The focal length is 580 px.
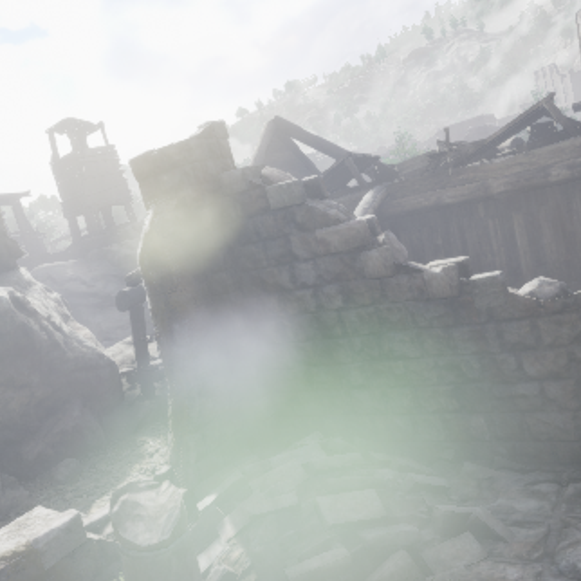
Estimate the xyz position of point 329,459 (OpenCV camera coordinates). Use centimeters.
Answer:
(45, 221, 775)

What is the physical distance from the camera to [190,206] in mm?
9180

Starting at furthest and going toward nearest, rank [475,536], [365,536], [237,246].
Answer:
1. [237,246]
2. [475,536]
3. [365,536]

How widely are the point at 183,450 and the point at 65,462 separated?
521cm

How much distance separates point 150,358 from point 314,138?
9413 millimetres

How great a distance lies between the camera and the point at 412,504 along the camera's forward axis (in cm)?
719

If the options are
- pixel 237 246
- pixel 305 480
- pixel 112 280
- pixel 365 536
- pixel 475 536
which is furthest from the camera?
pixel 112 280

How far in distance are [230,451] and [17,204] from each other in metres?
34.7

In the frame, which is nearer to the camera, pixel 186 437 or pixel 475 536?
pixel 475 536

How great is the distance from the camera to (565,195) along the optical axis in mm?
12980

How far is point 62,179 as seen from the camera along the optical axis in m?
39.2

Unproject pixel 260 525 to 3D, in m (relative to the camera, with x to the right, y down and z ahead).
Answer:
(-0.39, 2.78, 6.86)

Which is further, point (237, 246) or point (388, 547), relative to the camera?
point (237, 246)

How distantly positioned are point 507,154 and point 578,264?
9.94 feet

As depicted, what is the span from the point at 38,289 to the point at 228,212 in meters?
10.4

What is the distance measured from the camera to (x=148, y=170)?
941 centimetres

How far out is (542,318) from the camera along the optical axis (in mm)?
7722

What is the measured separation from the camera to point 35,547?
5.98m

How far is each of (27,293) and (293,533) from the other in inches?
466

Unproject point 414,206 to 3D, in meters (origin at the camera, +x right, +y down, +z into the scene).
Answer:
(2.74, -1.95, 14.05)

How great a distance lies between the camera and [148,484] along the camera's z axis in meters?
4.49

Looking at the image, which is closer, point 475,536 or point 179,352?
point 475,536

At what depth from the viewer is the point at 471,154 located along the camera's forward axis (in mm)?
13999
